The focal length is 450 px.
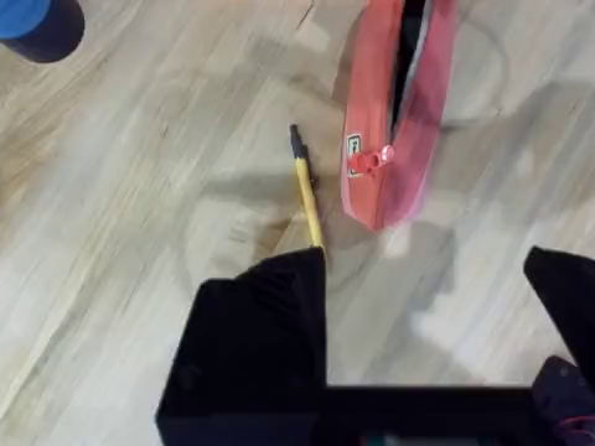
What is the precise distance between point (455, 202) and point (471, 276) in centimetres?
7.5

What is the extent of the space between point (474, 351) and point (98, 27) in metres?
0.478

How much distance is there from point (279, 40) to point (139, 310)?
29.2 centimetres

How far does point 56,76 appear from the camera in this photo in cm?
44.2

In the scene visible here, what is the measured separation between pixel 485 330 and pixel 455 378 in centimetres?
5.6

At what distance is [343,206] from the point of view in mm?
427

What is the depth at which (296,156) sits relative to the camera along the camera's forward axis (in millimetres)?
430

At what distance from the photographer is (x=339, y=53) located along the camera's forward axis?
17.24 inches

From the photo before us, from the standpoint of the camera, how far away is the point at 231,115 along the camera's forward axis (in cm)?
43.9

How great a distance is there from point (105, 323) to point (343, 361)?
0.230 m

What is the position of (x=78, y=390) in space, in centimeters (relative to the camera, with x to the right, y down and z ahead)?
(-20.7, 15.9, 43.9)

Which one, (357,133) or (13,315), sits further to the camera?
(13,315)

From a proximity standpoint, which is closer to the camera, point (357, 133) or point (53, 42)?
point (357, 133)

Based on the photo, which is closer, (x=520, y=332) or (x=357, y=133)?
(x=357, y=133)

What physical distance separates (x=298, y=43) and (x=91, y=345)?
0.349 meters

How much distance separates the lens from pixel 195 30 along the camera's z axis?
440 mm

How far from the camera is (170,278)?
1.439 ft

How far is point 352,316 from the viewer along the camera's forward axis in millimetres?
436

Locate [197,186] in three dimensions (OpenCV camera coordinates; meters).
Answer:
(-0.095, -0.035, 0.439)

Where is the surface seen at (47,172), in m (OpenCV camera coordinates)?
(-0.235, -0.047, 0.441)

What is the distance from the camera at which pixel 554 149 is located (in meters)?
0.435
